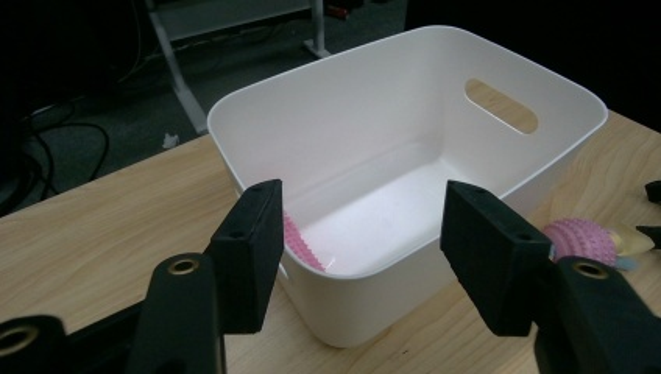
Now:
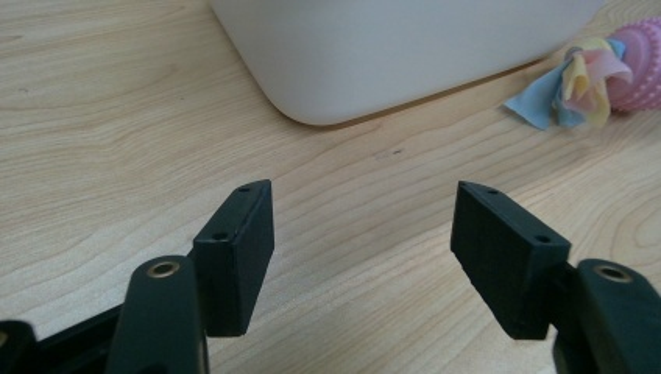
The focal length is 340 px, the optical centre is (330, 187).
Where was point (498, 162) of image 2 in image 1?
[478, 347]
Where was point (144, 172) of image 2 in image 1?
out of view
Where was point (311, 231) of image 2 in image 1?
out of view
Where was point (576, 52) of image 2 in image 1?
hidden
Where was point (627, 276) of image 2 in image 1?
on the gripper
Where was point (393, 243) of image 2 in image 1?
out of view
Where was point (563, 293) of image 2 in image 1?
on the gripper
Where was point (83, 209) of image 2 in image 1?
out of view
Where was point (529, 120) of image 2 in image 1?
hidden
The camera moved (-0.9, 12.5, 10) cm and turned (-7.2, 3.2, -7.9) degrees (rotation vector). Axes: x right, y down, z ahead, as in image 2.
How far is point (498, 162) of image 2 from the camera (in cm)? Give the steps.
Match in image 1: (478, 347)
Lens distortion: small
Corrected for the turn = (478, 347) rotated by (7.2, -3.2, 7.9) degrees = (430, 311)
Disparity in y = 311 - 162 = 149 px
Pixels from centre = 311 - 187 = 124 px
Depth = (focal length × move down - pixels from centre × move ahead) / disparity = (340 × 12.5 - 124 × 10) / 149 = (4250 - 1240) / 149 = 3010 / 149 = 20.2 cm
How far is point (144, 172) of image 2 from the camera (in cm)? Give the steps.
Match in image 1: out of view, so can't triangulate
Estimated depth ≈ 16.5 cm
